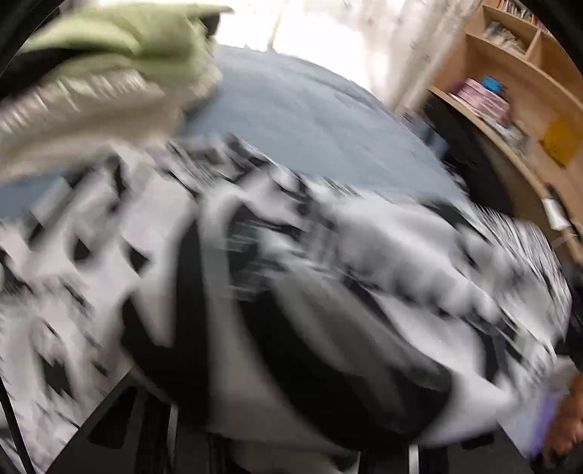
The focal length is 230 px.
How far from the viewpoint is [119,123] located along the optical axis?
0.530ft

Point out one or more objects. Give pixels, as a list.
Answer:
- garment (328, 291)

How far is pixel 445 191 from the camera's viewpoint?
492 mm

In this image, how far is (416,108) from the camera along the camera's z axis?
100.4 centimetres

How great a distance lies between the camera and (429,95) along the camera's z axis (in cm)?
89.0

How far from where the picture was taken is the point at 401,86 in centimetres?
94.5

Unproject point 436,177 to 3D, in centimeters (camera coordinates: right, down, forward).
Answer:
(39.0, -16.3, 52.8)

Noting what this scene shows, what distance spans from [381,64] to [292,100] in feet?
2.833

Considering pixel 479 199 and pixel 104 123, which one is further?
pixel 479 199

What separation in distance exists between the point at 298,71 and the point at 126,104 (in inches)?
28.89

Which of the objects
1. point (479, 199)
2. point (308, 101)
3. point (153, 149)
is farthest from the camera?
point (479, 199)

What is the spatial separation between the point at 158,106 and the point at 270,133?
18.0 cm

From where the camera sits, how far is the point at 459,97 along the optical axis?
2.643ft

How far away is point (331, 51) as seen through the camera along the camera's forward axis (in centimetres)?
87.4

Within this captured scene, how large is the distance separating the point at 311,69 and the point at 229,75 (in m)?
0.503

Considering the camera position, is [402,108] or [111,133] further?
[402,108]

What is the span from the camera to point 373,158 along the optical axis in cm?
41.0

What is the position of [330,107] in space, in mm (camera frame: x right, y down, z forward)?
(98, -322, 510)
